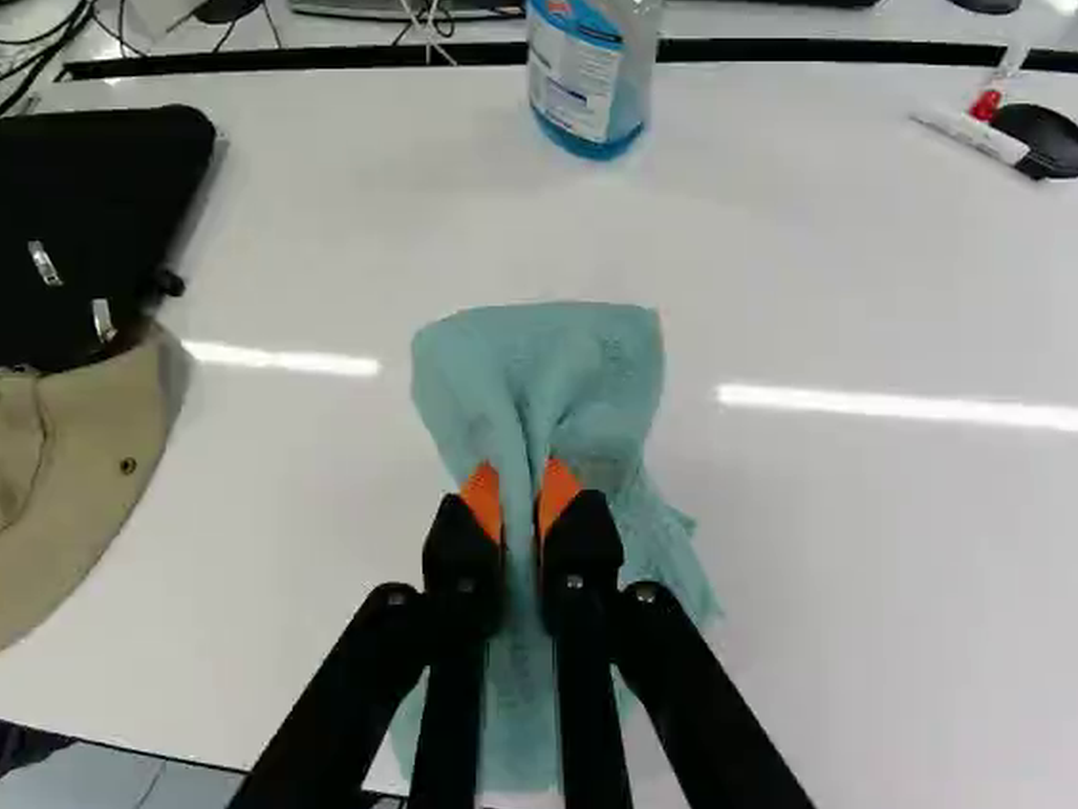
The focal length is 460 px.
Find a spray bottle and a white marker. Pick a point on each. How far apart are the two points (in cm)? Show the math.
Spray bottle: at (593, 48), depth ≈ 32.0 cm
White marker: at (968, 131), depth ≈ 37.2 cm
Offset in the image plane ≈ 32.9 cm
Depth offset = 37.2 − 32.0 = 5.2 cm
Straight-line distance = √(offset in the image plane² + depth offset²) = √(32.9² + 5.2²) = 33.3 cm
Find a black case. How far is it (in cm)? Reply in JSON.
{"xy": [41, 211], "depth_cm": 35.3}
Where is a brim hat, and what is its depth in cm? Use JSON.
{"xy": [69, 479], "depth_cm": 32.4}
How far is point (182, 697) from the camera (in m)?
0.271
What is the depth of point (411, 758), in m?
0.238
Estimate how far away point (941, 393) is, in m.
0.302
